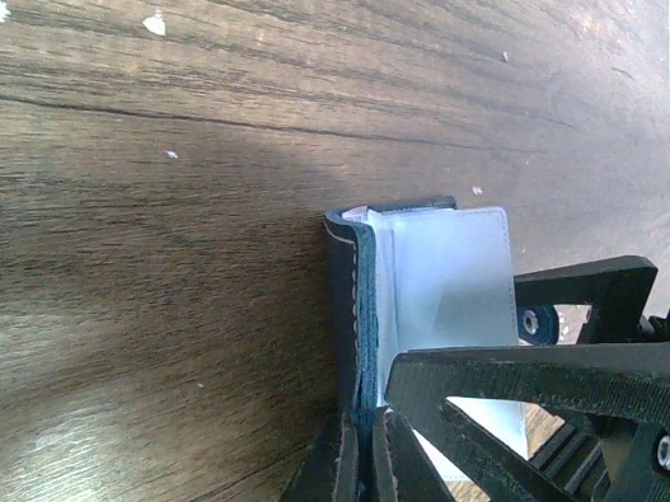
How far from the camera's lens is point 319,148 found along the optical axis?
0.160 metres

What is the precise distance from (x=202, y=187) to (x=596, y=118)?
0.339 meters

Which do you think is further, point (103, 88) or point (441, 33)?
point (441, 33)

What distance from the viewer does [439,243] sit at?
0.171 meters

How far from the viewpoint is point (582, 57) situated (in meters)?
0.342

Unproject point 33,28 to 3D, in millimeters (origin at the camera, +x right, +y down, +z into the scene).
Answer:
(-60, -45, 103)

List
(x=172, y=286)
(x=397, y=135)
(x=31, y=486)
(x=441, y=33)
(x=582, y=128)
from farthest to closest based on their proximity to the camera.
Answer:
(x=582, y=128)
(x=441, y=33)
(x=397, y=135)
(x=172, y=286)
(x=31, y=486)

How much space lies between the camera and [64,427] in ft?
0.351

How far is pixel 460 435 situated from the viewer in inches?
4.76

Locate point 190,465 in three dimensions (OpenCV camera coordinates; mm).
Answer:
(-37, 55, 128)

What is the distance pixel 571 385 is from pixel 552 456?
0.795 feet

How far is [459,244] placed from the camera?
16.8 cm

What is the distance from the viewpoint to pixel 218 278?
5.26 inches

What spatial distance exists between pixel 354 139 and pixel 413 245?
4.2 centimetres

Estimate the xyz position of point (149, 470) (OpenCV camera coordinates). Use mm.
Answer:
(-44, 53, 120)

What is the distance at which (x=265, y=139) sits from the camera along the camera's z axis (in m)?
0.145

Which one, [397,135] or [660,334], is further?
[397,135]

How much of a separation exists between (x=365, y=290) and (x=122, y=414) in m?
0.064

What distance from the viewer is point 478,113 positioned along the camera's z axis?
9.24 inches

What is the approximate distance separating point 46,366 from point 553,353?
0.357 ft

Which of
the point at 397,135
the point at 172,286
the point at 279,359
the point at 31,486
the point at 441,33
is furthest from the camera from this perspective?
the point at 441,33

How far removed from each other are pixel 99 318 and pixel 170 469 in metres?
0.043

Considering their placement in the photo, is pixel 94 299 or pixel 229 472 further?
pixel 229 472
